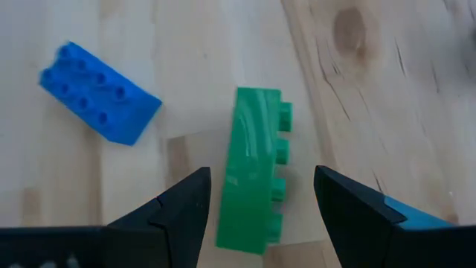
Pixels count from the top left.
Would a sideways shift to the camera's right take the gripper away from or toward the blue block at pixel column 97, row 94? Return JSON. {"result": "away from"}
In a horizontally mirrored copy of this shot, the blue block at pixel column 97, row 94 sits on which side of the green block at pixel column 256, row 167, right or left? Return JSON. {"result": "right"}
